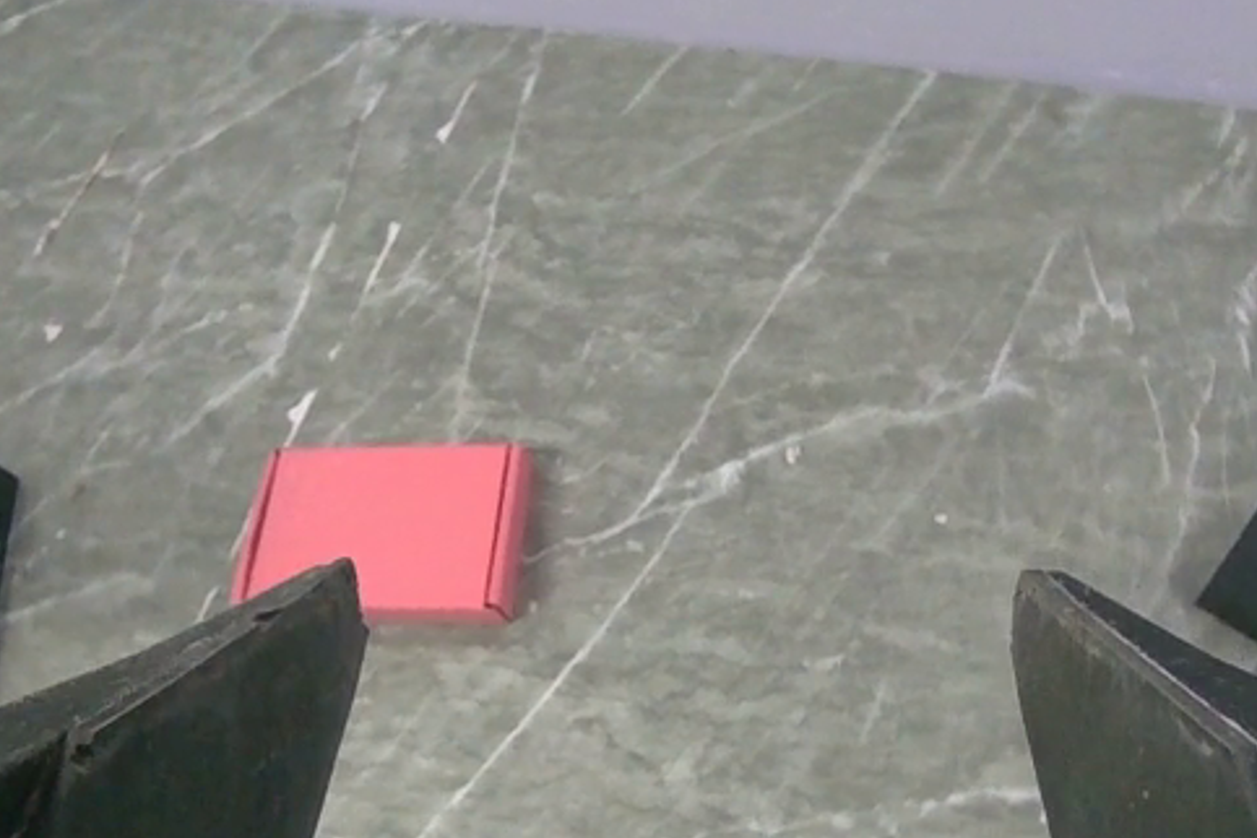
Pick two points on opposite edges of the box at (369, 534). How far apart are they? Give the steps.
Actual size ≈ 13.7 cm
Edge pixels: (245, 534), (524, 534)
Size in pixels = 524 − 245 = 279 px
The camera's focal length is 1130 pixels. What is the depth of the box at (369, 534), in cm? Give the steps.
Depth = focal length × actual size ÷ size in pixels = 1130 × 13.7 ÷ 279 = 55.5 cm
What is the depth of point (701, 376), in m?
0.570
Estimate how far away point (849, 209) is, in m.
0.605
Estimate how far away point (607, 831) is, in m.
0.473
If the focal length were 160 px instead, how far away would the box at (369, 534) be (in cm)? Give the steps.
Depth = focal length × actual size ÷ size in pixels = 160 × 13.7 ÷ 279 = 7.9 cm
